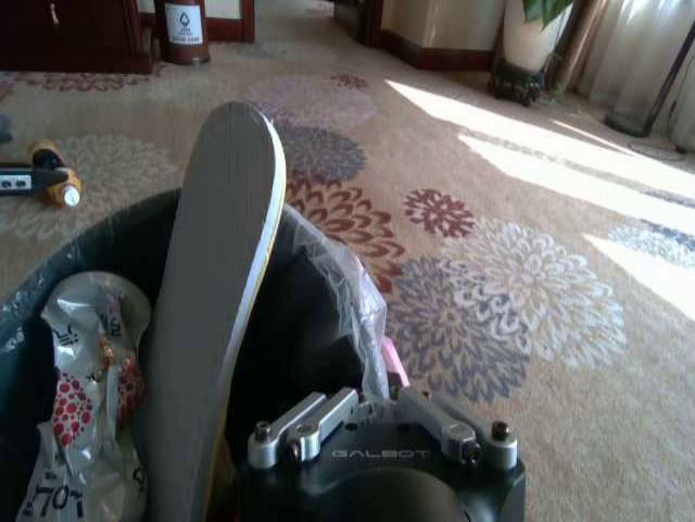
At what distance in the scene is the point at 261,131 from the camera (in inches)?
7.25

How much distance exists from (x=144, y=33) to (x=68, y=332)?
1.704m

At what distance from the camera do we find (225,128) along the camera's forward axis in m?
0.202

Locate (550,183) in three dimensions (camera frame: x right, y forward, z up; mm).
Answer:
(724, 1297, 237)

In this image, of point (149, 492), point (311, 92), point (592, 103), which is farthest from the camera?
point (592, 103)

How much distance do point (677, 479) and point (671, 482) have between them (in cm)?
1.4

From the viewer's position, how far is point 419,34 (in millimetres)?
2190

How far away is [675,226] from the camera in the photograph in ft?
3.891

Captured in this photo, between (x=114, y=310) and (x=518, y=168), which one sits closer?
(x=114, y=310)

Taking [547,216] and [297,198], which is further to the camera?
[547,216]

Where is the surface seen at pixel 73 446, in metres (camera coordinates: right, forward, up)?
(-0.148, 0.187, -0.070)

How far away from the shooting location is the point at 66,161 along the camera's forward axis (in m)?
0.963

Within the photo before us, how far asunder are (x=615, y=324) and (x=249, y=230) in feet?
3.005

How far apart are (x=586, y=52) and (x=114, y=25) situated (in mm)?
2506

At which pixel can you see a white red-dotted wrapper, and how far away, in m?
[85,383], 0.200 m

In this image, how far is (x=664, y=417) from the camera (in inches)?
25.67

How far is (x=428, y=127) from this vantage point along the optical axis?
152.5cm

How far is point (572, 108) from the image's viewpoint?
2084 millimetres
